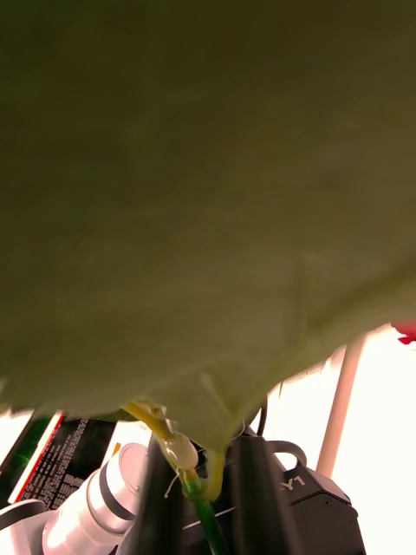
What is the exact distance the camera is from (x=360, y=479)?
431 millimetres

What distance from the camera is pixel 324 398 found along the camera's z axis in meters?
0.508

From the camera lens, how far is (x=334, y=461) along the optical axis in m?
0.490

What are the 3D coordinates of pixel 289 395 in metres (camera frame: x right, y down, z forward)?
(0.168, 0.230, 0.668)

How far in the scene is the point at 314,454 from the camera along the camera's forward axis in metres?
0.501

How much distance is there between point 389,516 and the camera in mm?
374

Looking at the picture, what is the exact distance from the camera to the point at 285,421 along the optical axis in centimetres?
64.9

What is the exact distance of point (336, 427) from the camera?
50.6 centimetres

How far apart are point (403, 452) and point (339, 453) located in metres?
0.119

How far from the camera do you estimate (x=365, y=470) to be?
1.408 ft

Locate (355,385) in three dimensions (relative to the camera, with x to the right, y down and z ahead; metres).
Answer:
(0.225, 0.158, 0.501)

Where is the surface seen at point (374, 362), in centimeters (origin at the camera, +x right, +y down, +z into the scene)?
(24.2, 11.9, 47.8)

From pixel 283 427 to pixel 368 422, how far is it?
0.741 ft

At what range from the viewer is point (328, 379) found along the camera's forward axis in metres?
0.513
